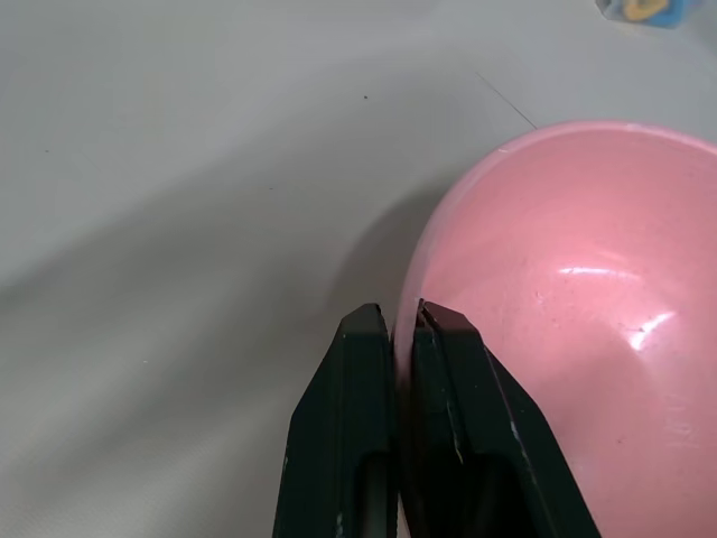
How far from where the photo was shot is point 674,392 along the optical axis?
0.135 meters

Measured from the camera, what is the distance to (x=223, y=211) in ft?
0.468

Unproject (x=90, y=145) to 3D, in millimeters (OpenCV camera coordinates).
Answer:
(-82, -39, 137)

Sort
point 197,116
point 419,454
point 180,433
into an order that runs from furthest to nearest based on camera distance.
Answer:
point 197,116 > point 180,433 > point 419,454

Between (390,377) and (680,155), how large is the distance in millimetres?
102

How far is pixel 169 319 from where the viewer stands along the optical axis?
12.3 cm

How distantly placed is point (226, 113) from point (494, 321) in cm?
11.6

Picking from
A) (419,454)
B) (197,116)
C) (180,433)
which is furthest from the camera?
(197,116)

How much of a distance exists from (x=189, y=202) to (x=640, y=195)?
0.441 feet

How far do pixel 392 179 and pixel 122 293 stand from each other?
0.103 meters

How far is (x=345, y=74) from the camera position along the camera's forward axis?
187mm

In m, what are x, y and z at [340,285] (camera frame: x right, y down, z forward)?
(-0.004, 0.005, 0.146)

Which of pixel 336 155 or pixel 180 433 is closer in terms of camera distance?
pixel 180 433

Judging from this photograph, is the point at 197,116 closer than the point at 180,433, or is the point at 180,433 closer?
the point at 180,433

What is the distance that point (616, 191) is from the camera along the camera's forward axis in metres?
0.123

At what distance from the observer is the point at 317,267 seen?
0.146m

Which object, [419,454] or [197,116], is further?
[197,116]

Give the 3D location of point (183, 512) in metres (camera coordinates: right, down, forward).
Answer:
(-0.041, 0.059, 0.106)

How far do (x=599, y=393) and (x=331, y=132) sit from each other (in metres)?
0.129

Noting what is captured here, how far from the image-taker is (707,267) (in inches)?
5.29

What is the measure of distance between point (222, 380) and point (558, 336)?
0.098 meters

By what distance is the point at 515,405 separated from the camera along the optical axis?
0.215 feet

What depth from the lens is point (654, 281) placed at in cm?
13.9
